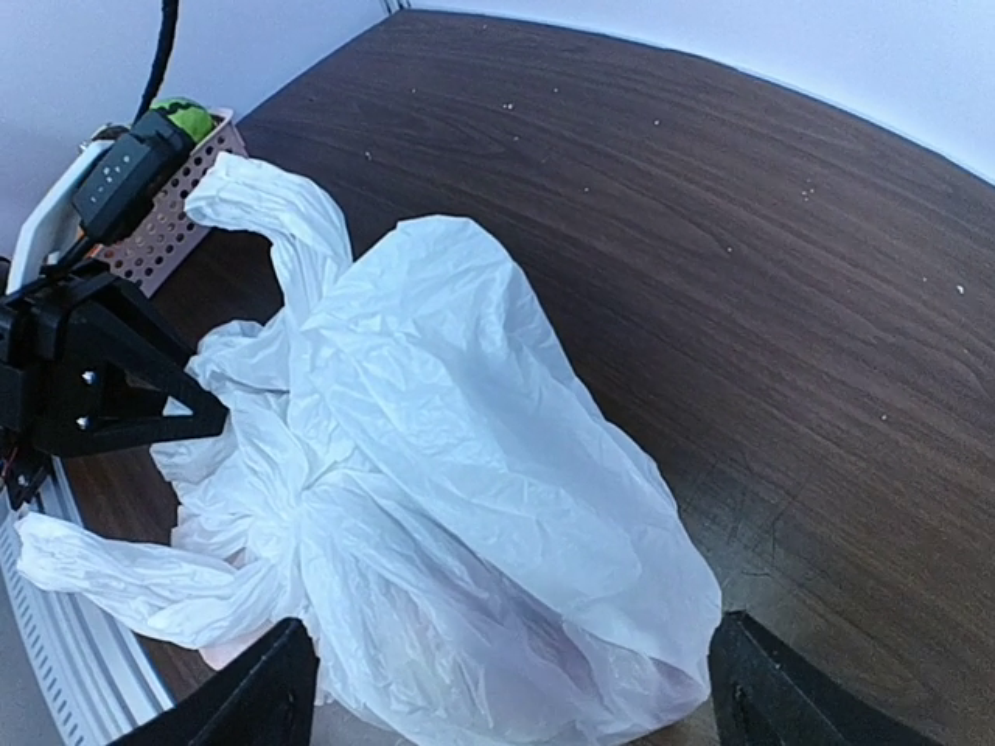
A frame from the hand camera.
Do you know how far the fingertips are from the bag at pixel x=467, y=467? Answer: About 0.059 meters.
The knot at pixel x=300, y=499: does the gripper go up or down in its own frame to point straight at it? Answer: Down.
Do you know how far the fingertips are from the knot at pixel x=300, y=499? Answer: About 0.105 meters.
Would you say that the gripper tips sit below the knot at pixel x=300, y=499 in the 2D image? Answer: Yes.
